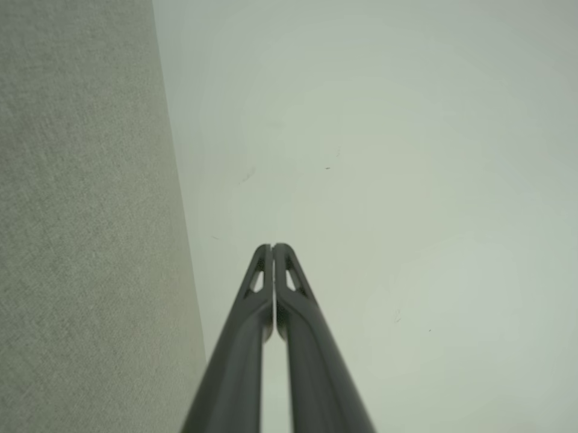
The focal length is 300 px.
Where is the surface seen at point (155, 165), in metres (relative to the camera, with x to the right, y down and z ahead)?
(-0.129, -0.050, 0.276)

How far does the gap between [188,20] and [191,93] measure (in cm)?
10.9

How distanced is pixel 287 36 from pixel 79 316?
452 mm

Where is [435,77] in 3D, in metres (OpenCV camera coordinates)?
(0.219, -0.211, 0.453)

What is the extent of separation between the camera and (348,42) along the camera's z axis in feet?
1.45

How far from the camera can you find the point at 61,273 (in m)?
0.15

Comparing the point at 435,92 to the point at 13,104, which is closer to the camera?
the point at 13,104

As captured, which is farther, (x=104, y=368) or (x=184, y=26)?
(x=184, y=26)

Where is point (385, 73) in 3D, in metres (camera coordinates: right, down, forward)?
(0.145, -0.219, 0.454)

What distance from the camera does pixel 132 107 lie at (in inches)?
8.89

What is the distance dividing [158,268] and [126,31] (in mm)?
210

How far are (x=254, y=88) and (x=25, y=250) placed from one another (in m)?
0.43

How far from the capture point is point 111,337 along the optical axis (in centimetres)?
20.6

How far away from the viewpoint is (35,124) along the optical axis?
13.0cm

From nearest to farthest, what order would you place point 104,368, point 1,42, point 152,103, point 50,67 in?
point 1,42 → point 50,67 → point 104,368 → point 152,103

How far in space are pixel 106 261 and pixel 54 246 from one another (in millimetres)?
50

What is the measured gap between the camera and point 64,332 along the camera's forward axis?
0.16 meters

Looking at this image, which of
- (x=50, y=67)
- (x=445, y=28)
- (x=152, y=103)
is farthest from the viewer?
(x=445, y=28)

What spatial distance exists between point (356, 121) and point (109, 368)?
1.506ft

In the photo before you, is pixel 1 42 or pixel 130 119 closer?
pixel 1 42

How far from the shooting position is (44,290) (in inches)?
5.57

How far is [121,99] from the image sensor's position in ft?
0.69

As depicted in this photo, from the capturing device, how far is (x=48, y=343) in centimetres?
14.5
